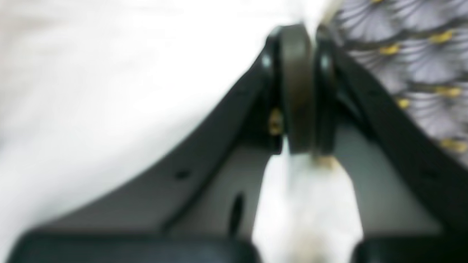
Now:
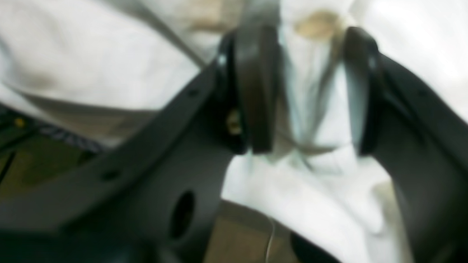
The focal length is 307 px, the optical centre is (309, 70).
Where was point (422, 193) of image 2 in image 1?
on the gripper
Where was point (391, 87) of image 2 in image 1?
on the gripper
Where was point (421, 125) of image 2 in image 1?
on the gripper
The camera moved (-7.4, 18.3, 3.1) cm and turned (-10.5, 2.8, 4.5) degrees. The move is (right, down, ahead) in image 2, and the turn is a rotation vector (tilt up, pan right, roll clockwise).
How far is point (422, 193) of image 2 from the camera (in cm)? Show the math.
Same point in image 1: it moves with the camera, so can't triangulate
Depth ~ 8.7 cm
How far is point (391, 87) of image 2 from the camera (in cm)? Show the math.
Same point in image 1: it moves with the camera, so can't triangulate
Depth ~ 10.0 cm
